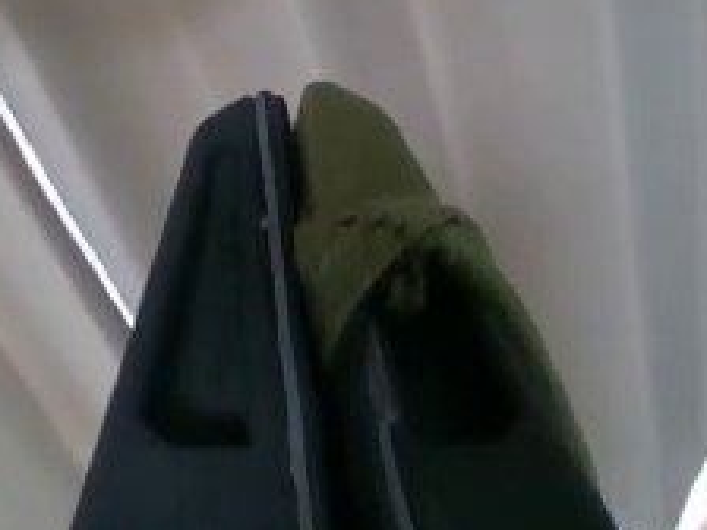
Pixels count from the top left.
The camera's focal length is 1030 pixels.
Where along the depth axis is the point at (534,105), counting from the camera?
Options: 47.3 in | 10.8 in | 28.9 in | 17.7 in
28.9 in
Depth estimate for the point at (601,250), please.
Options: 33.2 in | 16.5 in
33.2 in
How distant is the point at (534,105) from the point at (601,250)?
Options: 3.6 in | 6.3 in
6.3 in
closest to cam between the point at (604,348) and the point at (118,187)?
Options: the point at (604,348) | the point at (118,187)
the point at (118,187)
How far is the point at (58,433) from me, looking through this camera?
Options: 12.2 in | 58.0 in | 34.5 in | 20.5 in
34.5 in
